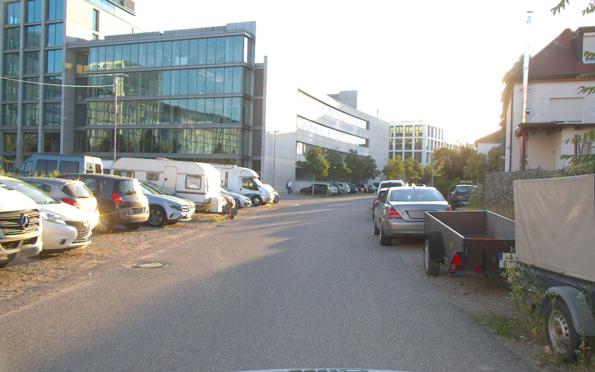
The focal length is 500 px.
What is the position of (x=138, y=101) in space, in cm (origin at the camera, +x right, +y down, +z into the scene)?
(-2097, -998, 6408)

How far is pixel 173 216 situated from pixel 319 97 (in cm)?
6331

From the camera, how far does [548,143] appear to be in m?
21.2

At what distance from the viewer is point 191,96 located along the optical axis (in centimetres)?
6109

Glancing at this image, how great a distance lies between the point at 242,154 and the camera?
2324 inches

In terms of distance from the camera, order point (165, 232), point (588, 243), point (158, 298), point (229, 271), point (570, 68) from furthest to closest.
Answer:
point (570, 68) > point (165, 232) > point (229, 271) > point (158, 298) > point (588, 243)

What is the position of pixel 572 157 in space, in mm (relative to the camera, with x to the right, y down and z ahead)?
(3179, -282, 5894)

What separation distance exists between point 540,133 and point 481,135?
101 ft

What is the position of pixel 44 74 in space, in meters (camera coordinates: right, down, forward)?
(-35.76, -14.29, 69.26)

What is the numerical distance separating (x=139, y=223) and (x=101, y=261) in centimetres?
603

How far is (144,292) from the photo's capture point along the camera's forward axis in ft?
23.7

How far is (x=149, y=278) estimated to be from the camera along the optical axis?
8399mm

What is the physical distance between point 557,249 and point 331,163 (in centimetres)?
6181

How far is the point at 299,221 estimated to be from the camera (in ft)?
71.0

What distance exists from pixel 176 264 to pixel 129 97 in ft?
195

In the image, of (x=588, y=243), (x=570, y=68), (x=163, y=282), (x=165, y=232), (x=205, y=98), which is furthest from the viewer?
(x=205, y=98)

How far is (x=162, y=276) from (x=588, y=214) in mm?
6595

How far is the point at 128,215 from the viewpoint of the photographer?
1439 centimetres

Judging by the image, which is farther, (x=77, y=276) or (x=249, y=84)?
(x=249, y=84)

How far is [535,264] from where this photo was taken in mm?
5330

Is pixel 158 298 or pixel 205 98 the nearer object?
pixel 158 298

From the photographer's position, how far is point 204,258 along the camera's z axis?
10.5m

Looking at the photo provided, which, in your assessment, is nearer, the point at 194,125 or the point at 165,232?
the point at 165,232
